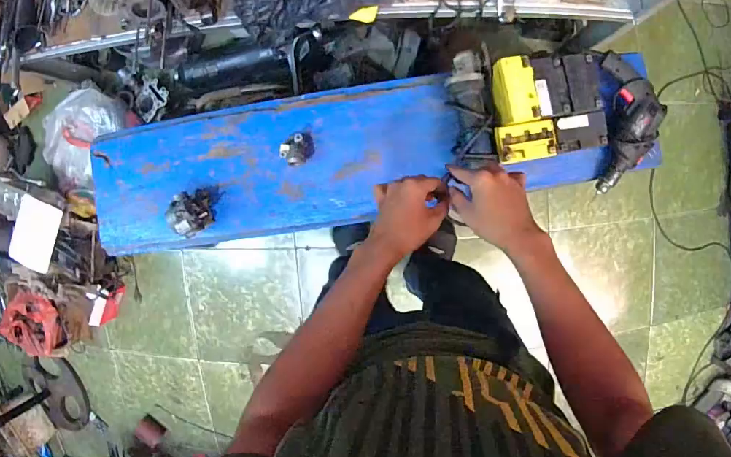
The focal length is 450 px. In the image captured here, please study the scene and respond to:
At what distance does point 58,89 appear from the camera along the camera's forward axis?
4.340 ft

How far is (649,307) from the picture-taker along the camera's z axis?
133.1 centimetres

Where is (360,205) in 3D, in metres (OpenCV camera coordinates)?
(-0.009, -0.045, 0.889)

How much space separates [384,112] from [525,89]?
0.904ft

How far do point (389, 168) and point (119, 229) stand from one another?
623 millimetres

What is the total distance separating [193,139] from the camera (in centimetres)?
88.8

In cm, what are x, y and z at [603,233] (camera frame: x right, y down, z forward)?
(77.2, 3.9, 133.0)

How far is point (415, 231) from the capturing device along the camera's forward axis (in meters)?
0.525

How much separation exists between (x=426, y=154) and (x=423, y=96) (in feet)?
0.372

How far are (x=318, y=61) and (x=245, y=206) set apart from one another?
48.7 cm

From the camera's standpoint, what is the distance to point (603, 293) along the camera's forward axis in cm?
134.4

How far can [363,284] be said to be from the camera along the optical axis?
0.473 m

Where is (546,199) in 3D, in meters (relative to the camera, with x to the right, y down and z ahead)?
(0.553, -0.078, 1.300)

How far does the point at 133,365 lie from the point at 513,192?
1.535m

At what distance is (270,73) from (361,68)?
286 mm

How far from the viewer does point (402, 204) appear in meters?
0.534

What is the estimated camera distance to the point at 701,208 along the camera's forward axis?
129.6 centimetres

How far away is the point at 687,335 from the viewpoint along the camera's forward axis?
1321mm
